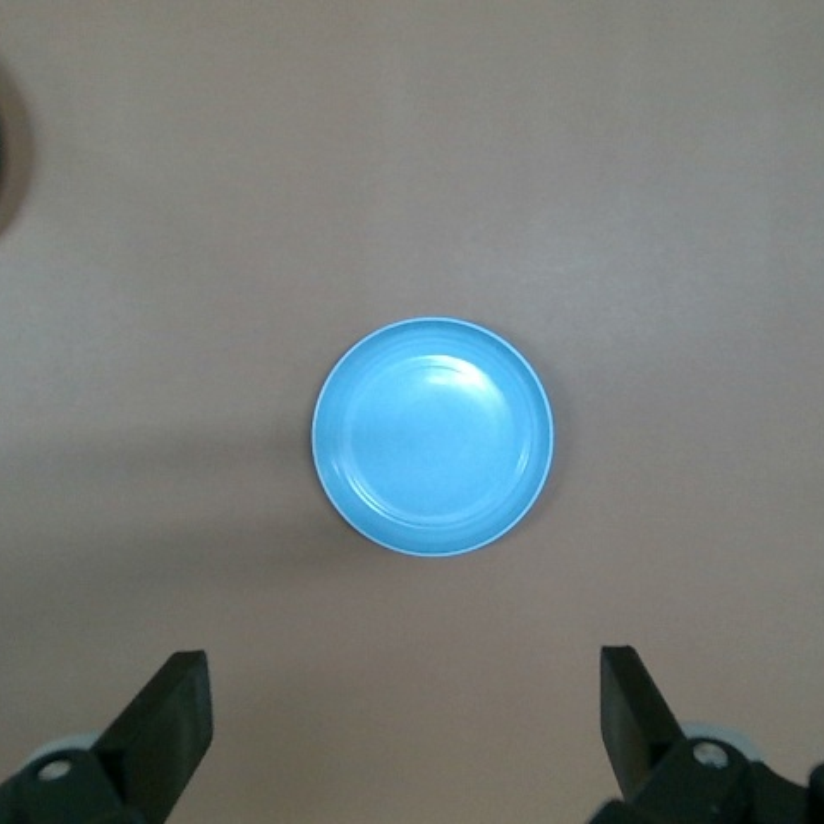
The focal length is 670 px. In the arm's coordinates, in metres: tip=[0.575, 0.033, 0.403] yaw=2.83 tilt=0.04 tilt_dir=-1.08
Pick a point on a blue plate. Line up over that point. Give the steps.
Blue plate: pixel (435, 428)
Going straight down, the gripper lands at: (449, 445)
Gap right in the picture ≈ -0.011 m
Gap up in the picture ≈ 0.014 m
Picture right, in the arm's axes = (cos(yaw), sin(yaw)) = (cos(2.83), sin(2.83)) = (-0.952, 0.307)
Picture up, in the arm's axes = (-sin(yaw), cos(yaw)) = (-0.307, -0.952)
Move = gap right · picture right + gap up · picture up = -0.011 · (-0.952, 0.307) + 0.014 · (-0.307, -0.952) = (0.006, -0.017) m
Goal = tip + move = (0.575, 0.033) + (0.006, -0.017) = (0.581, 0.016) m
Distance to move = √(0.006² + (-0.017)²) = 0.018 m
Lined up before moving (within 0.02 m)? 0.018 < 0.02, so yes
